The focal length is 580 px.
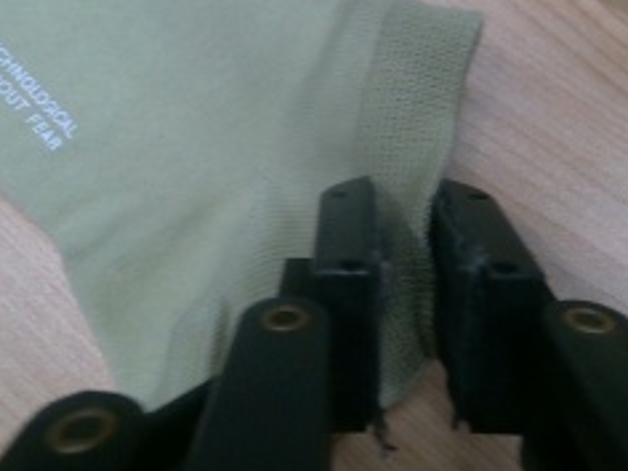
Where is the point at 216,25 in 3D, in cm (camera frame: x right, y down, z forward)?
(-2.1, -4.5, 12.3)

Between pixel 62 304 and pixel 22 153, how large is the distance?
3.2 centimetres

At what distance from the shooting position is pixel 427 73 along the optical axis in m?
0.094

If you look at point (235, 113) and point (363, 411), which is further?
point (235, 113)

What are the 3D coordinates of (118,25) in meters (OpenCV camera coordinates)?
(-0.042, -0.045, 0.124)

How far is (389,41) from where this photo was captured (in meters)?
0.095

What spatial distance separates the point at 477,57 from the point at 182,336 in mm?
81

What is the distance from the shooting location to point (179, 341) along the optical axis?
0.094 meters

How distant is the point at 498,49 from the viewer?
11.9 cm

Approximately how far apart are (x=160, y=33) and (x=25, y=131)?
0.034 metres

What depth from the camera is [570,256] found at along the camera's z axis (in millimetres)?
111

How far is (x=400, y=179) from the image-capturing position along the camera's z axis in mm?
95

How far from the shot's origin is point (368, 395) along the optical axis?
0.253 ft

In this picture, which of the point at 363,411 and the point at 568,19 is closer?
the point at 363,411

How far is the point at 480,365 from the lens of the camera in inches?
3.00

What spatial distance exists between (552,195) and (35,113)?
0.107m

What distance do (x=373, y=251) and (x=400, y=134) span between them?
0.027 m

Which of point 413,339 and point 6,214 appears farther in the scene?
point 6,214

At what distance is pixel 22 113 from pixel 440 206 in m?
0.088

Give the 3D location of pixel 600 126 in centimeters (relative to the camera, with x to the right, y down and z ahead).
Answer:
(5.9, -2.2, 11.5)

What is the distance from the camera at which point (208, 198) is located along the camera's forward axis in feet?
0.331
